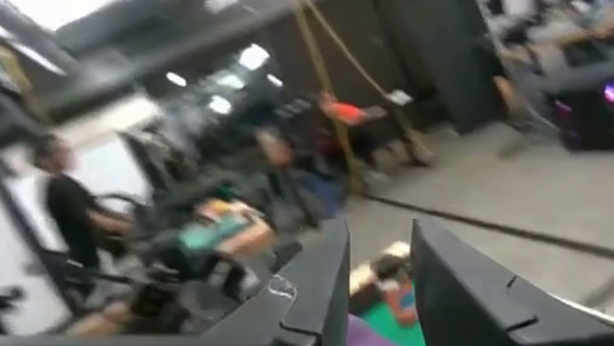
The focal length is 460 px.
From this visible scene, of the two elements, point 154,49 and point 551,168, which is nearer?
point 551,168

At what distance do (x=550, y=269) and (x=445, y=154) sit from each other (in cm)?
240.4

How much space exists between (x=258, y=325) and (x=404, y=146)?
4.126 metres

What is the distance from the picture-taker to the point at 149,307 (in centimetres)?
60.2

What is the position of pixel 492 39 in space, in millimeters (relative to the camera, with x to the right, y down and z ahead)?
(1587, -1138, 3761)

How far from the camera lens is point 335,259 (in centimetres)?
8.3

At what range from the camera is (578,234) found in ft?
6.953

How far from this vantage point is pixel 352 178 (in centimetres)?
382.7

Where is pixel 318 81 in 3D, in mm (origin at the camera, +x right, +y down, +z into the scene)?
(106, -761, 3817)

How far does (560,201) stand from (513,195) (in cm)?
37.7

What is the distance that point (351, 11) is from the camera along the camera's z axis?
12.657 ft

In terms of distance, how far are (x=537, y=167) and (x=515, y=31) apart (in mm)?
1097

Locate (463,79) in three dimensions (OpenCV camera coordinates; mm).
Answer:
(1429, -859, 4059)

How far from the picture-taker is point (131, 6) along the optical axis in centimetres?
303.7

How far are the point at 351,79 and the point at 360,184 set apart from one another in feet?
2.990

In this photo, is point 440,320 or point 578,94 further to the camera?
point 578,94

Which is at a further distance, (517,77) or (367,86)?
(367,86)

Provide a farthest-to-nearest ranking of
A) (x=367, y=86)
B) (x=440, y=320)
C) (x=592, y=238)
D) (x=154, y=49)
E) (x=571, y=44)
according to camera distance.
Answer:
(x=367, y=86), (x=154, y=49), (x=571, y=44), (x=592, y=238), (x=440, y=320)

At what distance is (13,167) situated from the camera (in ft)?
8.205

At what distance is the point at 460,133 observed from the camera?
447.7 cm

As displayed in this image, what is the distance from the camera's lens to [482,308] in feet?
0.219

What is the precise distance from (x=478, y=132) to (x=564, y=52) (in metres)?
1.422

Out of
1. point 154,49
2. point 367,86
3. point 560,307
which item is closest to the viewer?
point 560,307
